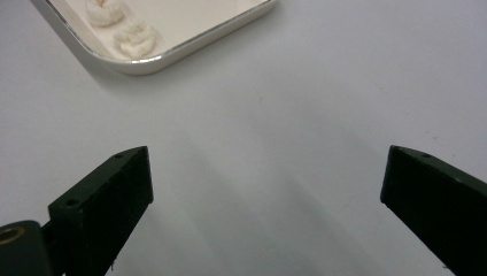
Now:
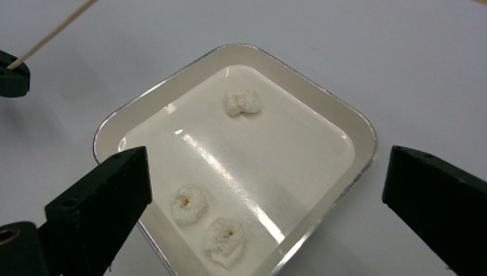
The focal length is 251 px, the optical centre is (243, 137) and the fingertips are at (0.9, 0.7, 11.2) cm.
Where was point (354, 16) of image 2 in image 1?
out of view
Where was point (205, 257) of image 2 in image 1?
[114, 49]
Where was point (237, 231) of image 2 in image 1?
[148, 30]
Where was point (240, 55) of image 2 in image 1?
out of view
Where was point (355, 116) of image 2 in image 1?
out of view
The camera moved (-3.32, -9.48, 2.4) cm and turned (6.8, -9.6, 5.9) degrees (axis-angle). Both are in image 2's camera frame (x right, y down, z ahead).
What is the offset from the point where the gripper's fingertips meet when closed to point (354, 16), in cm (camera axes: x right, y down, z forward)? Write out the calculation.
In image 1: out of view, so can't triangulate
Depth ≈ 26.0 cm
Right of the camera ≈ 11.7 cm
Down from the camera ≈ -12.7 cm
From the fingertips = (right, down, depth) − fingertips = (11.7, -12.7, 26.0) − (0.9, 0.7, 11.2) = (10.8, -13.4, 14.8) cm
If I closed now, would that point be between the fingertips? no
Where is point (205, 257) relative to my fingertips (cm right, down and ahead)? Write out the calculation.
In image 1: (114, 49)
Lens distortion: small
With the camera's turn undone = (114, 49) rotated by (-6.8, 9.6, -5.9) degrees = (160, 96)
Shift in y = 96 − 257 = -161 px
Pixels from centre = 96 − 137 = -41 px
Depth = (focal length × move down − pixels from centre × move ahead) / shift = (251 × (-9.48) − (-41) × 2.4) / (-161) = (-2379.48 − (-98.4)) / (-161) = -2281.08 / (-161) = 14.2 cm
Right of the camera = (x − centre x) × depth / focal length = (205 − 243) × 14.2 / 251 = -2.1 cm
Down from the camera = (y − centre y) × depth / focal length = (257 − 137) × 14.2 / 251 = 6.8 cm
From the fingertips = (right, down, depth) − fingertips = (-2.1, 6.8, 14.2) − (0.9, 0.7, 11.2) = (-3.0, 6.1, 3.0) cm
If I closed now, would that point be between the fingertips? no
